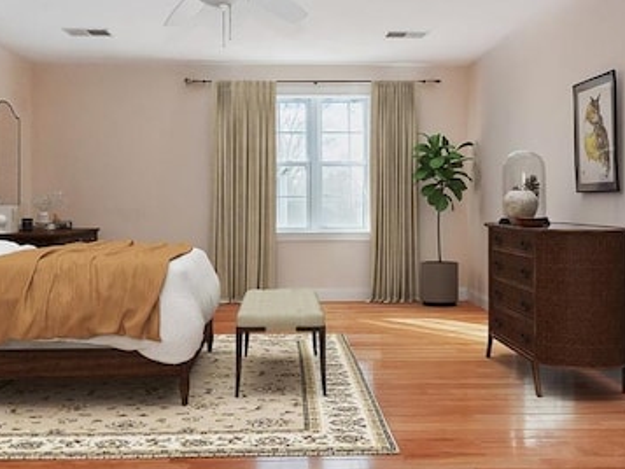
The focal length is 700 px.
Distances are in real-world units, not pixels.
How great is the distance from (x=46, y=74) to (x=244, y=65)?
2111 mm

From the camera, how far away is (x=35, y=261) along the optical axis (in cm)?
349

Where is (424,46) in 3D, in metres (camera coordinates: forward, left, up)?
(6.71, -1.04, 1.77)

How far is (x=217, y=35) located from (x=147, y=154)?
1730 mm

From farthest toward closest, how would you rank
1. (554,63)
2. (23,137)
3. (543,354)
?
(23,137) > (554,63) > (543,354)

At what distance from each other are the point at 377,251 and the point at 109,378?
4.19 meters

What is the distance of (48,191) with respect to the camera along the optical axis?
7289mm

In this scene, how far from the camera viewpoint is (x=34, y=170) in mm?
7265

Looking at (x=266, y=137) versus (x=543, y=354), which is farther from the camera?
(x=266, y=137)

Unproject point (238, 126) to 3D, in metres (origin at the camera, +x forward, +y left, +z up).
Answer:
(7.35, 0.78, 1.14)

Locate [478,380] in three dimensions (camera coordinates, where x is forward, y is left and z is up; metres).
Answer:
(4.29, -0.98, -0.87)

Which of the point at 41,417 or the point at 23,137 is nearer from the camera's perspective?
the point at 41,417

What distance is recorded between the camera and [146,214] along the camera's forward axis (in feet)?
24.2

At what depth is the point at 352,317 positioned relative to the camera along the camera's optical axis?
653 cm

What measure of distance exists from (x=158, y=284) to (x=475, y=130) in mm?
4853

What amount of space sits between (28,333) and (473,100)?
18.0 ft

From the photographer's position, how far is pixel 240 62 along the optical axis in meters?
7.38

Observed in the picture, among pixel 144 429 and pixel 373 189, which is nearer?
pixel 144 429

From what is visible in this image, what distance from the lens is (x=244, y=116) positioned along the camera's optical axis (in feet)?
24.2

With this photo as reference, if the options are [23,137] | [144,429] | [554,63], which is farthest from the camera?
[23,137]

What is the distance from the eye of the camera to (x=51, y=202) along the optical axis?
685 cm

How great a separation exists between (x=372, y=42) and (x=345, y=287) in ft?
8.58

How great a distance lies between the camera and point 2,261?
11.4 ft
